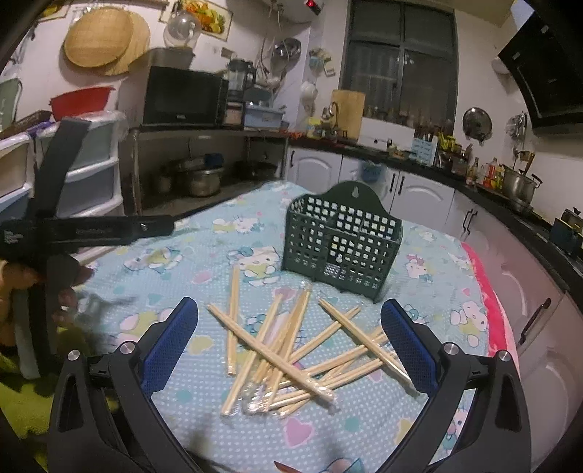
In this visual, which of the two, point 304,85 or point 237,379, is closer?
point 237,379

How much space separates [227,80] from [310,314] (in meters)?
1.113

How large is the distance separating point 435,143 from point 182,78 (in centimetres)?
190.5

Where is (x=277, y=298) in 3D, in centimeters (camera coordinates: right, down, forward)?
(-1.7, 8.5, 31.5)

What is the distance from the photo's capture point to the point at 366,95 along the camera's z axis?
175.6 centimetres

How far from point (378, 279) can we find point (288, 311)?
147 millimetres

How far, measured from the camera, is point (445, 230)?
1.228 m

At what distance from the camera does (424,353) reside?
0.213 ft

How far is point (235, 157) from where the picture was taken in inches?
64.81

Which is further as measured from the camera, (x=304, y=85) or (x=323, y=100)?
(x=323, y=100)

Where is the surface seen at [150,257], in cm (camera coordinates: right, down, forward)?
(-25.1, 3.3, 34.7)

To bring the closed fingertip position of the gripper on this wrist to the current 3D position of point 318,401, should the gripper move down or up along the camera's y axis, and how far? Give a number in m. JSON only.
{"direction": "down", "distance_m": 0.125}

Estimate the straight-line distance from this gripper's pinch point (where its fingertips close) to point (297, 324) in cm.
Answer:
15.3

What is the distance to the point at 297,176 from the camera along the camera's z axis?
165.3 cm

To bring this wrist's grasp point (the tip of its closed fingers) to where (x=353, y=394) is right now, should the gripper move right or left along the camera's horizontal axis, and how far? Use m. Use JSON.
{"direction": "right", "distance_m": 0.066}

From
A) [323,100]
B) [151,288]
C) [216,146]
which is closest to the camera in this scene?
[151,288]

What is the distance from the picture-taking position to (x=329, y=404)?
17.5 centimetres

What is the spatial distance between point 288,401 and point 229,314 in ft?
0.451

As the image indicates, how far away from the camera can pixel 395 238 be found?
32.4 centimetres

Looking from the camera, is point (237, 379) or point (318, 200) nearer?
point (237, 379)

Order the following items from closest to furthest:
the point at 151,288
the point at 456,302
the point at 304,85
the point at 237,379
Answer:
the point at 237,379, the point at 151,288, the point at 456,302, the point at 304,85

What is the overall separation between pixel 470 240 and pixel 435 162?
41.91 inches

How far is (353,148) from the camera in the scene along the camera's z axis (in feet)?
4.920

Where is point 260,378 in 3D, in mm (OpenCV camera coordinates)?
(-29, 139, 191)

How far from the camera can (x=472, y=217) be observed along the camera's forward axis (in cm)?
81.1

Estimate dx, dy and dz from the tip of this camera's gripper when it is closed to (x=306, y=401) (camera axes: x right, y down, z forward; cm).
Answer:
(1.5, 12.3, 4.8)

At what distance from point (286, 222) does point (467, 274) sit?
0.461 metres
